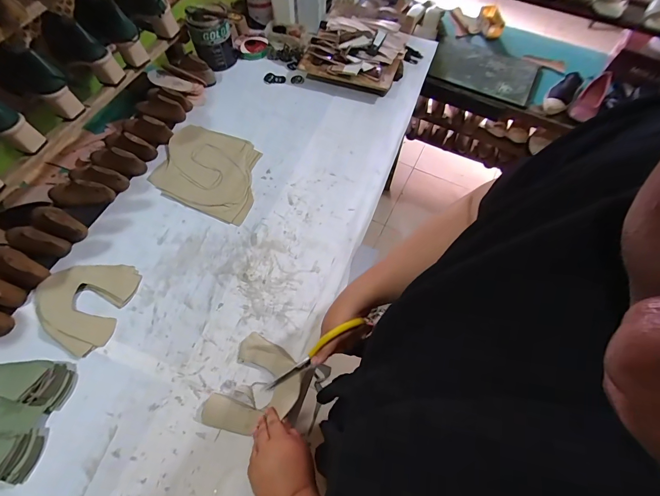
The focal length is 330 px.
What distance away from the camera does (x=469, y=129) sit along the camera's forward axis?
1408mm

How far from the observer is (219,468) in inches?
20.98

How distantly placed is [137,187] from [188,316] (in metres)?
0.356

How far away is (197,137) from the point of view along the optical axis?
845 millimetres

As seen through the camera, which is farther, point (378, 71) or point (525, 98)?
point (525, 98)

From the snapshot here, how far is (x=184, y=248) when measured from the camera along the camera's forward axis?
0.715 metres

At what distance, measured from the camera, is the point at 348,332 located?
1.669ft

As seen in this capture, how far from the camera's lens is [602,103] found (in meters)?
1.139

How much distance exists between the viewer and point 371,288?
492 mm

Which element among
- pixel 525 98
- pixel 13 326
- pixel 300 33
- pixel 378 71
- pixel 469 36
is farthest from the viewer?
pixel 469 36

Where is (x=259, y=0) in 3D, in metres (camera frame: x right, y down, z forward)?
(-0.209, -0.733, 0.991)

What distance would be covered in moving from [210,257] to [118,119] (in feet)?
2.267

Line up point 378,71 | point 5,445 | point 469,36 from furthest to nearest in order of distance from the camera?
point 469,36 > point 378,71 > point 5,445

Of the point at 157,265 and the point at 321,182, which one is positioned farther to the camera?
the point at 321,182

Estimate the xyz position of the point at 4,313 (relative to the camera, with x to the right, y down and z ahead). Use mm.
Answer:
(-616, 124, 631)

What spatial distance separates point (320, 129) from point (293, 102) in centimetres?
13.5

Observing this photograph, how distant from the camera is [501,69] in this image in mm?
1220

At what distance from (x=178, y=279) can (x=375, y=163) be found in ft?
1.706

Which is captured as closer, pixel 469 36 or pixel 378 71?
pixel 378 71

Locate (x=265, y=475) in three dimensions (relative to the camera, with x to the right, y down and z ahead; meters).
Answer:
(-0.089, 0.312, 0.458)

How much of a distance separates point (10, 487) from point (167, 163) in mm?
650

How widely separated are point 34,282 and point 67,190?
211mm

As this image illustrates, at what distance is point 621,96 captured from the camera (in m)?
1.137
